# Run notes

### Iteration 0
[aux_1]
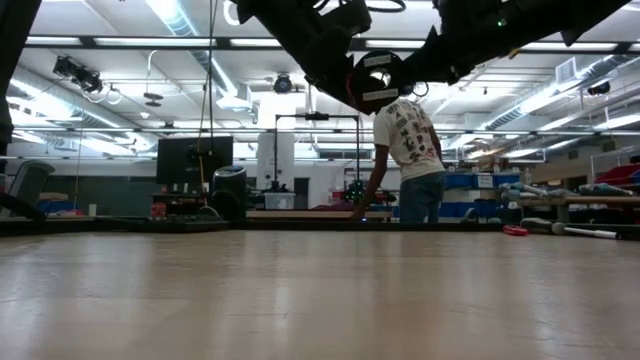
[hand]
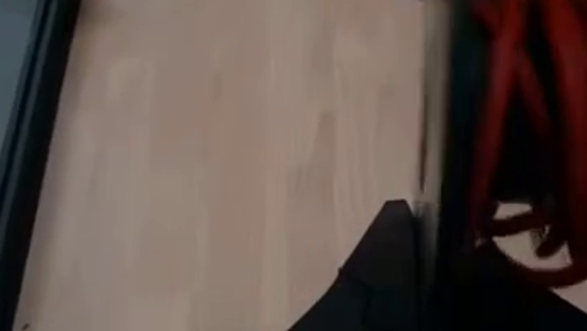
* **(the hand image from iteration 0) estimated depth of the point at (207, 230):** 33.5 centimetres

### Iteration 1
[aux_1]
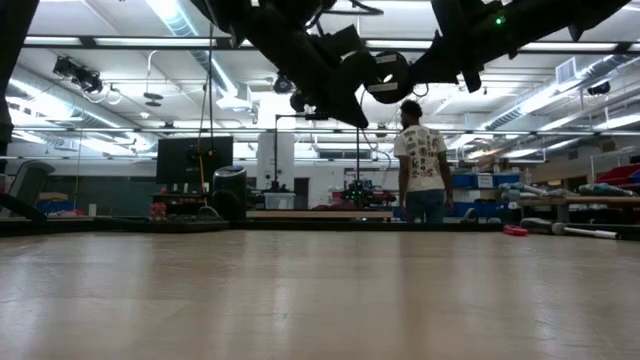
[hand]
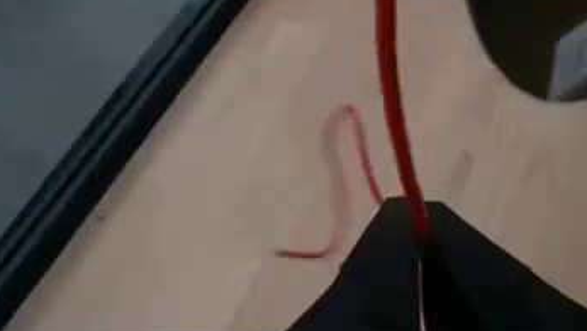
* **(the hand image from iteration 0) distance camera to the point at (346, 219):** 29.9 centimetres
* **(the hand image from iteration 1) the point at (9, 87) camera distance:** 188.7 centimetres
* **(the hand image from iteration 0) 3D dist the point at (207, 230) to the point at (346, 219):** 8.7 centimetres
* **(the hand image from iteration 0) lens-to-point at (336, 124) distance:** 32.1 centimetres
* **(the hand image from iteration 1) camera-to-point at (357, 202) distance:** 30.2 centimetres
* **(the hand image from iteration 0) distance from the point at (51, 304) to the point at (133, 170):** 9.4 centimetres
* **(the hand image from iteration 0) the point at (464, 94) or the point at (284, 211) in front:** the point at (464, 94)
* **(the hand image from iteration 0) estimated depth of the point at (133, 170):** 37.4 centimetres
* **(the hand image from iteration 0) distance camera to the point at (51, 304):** 36.5 centimetres
